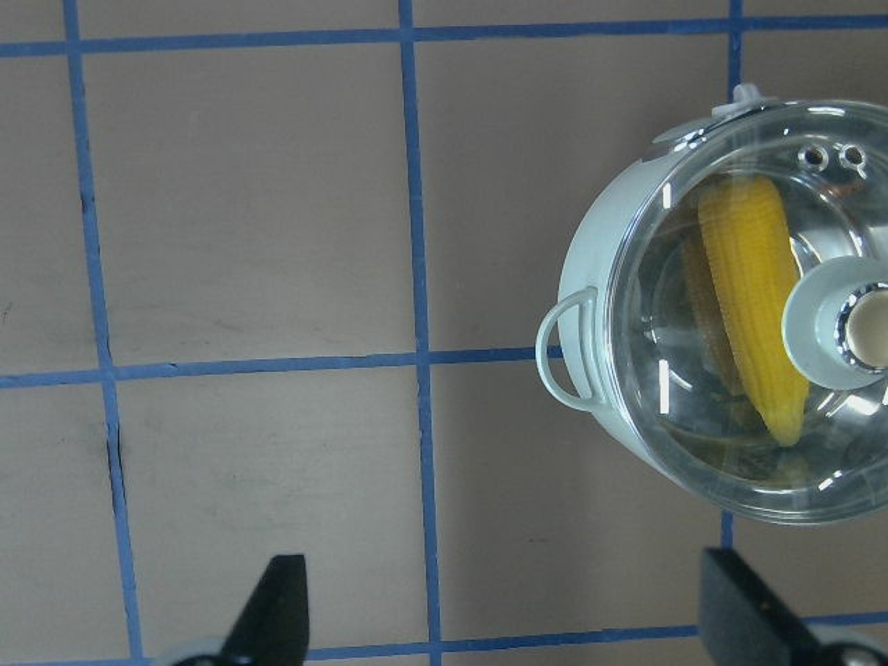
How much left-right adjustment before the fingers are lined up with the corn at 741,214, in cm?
16.9 centimeters right.
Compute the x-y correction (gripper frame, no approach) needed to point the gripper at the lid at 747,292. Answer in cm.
17.6 centimeters right, then 5.9 centimeters up.
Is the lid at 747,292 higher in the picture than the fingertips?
Yes.
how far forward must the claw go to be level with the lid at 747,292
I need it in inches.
9.9 inches.
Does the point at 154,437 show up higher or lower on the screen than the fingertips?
Higher.
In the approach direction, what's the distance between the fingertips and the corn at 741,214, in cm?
24.7 centimeters.
